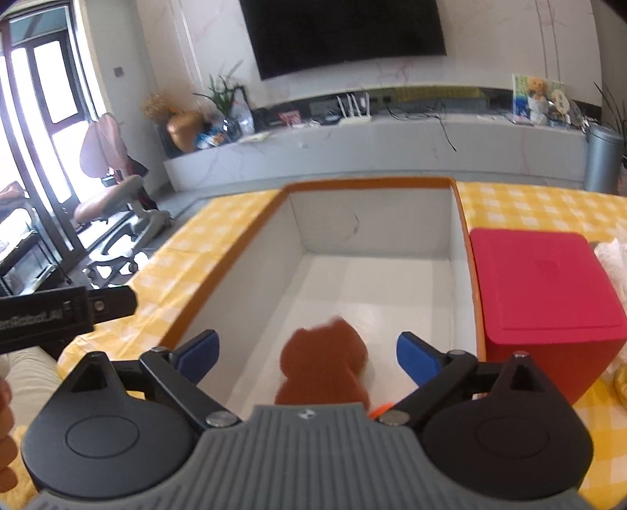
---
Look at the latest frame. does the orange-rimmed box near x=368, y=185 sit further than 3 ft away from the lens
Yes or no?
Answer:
no
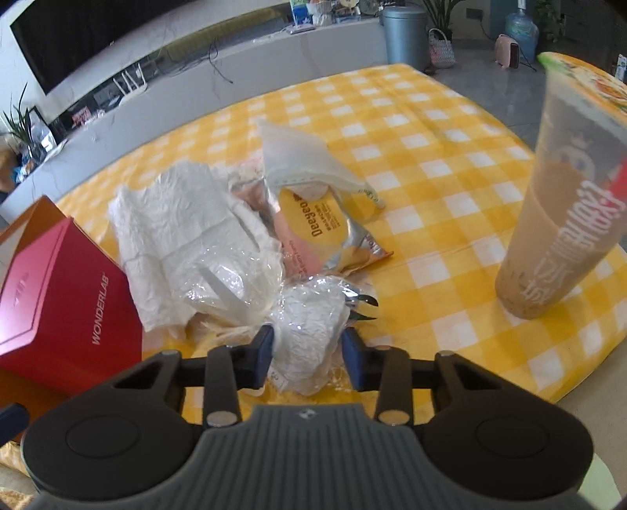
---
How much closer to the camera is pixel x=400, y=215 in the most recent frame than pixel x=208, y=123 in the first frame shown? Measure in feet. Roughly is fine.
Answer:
6 ft
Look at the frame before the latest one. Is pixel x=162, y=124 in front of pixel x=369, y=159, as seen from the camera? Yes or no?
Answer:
no
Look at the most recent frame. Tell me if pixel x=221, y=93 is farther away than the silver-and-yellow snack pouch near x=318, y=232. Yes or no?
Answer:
yes
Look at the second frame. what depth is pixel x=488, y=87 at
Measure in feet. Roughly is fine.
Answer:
roughly 4 ft
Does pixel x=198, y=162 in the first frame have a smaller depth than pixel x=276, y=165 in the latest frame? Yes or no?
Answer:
no
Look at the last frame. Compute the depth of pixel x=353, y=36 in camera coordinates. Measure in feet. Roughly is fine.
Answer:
roughly 4 ft
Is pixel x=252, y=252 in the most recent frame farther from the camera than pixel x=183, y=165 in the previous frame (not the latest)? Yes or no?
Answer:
no
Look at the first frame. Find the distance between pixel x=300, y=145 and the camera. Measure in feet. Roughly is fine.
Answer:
roughly 6 ft
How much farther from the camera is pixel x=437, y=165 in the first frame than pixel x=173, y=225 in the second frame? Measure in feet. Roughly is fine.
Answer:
4 ft
